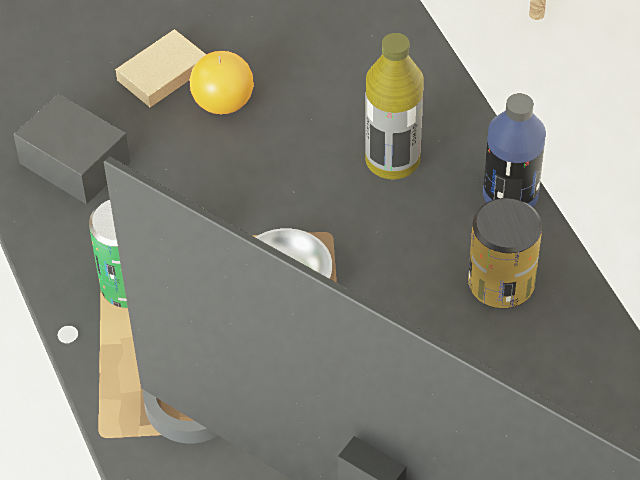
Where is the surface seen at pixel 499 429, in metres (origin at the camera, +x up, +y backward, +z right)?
(-0.151, -1.519, 0.143)

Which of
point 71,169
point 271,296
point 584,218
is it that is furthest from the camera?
point 584,218

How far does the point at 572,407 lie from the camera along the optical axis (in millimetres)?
2020

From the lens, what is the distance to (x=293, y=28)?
2360 mm

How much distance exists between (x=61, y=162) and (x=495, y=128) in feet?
1.61

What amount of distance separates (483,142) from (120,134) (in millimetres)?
425

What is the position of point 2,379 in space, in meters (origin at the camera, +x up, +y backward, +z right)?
(-0.216, -2.952, -0.491)

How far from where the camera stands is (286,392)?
170.2cm

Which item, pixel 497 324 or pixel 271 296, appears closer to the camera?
pixel 271 296

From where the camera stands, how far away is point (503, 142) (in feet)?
6.87

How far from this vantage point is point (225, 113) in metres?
2.26

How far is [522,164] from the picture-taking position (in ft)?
6.91

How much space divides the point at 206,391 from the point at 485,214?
40.8cm

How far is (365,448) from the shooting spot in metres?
1.67

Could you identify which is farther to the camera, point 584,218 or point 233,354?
point 584,218

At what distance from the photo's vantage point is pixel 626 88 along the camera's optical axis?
3.30m

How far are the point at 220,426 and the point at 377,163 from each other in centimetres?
47.8
